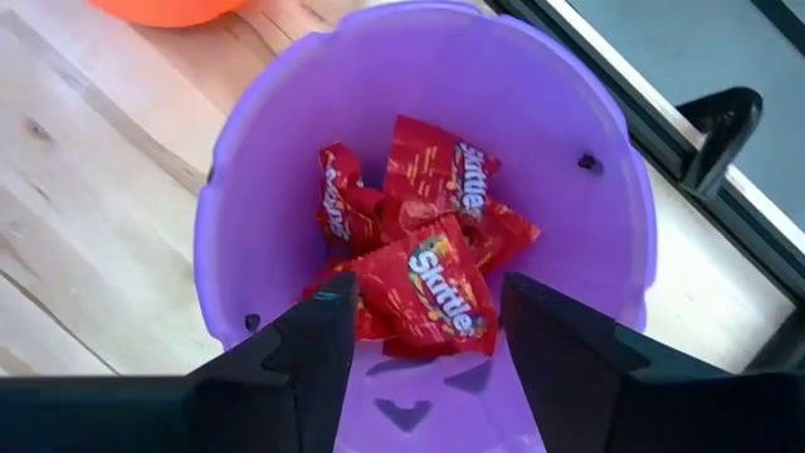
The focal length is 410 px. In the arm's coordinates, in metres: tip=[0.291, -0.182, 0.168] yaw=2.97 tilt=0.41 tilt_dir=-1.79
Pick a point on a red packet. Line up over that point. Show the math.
Red packet: at (420, 281)
Spot straight below the gripper: (415, 269)
Error right in the picture: about 0.003 m
Error up in the picture: about -0.006 m
Picture right, in the arm's axes = (cos(yaw), sin(yaw)) = (cos(2.97), sin(2.97)) = (-0.985, 0.171)
Picture up, in the arm's axes = (-sin(yaw), cos(yaw)) = (-0.171, -0.985)
Move = error right * picture right + error up * picture up = 0.003 * (-0.985, 0.171) + (-0.006) * (-0.171, -0.985) = (-0.002, 0.006) m
New position = tip + move = (0.291, -0.182) + (-0.002, 0.006) = (0.289, -0.176) m
Distance to move = sqrt((-0.002)^2 + 0.006^2) = 0.006 m
Already lined up (within 0.02 m)? 0.006 < 0.02, so yes
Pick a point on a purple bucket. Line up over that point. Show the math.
Purple bucket: at (432, 62)
Spot straight below the gripper: (415, 269)
Error right in the picture: about 0.004 m
Error up in the picture: about 0.094 m
Picture right, in the arm's axes = (cos(yaw), sin(yaw)) = (cos(2.97), sin(2.97)) = (-0.985, 0.171)
Picture up, in the arm's axes = (-sin(yaw), cos(yaw)) = (-0.171, -0.985)
Move = error right * picture right + error up * picture up = 0.004 * (-0.985, 0.171) + 0.094 * (-0.171, -0.985) = (-0.020, -0.092) m
New position = tip + move = (0.291, -0.182) + (-0.020, -0.092) = (0.271, -0.274) m
Distance to move = sqrt((-0.020)^2 + (-0.092)^2) = 0.094 m
Already lined up (within 0.02 m)? 0.094 >= 0.02, so no
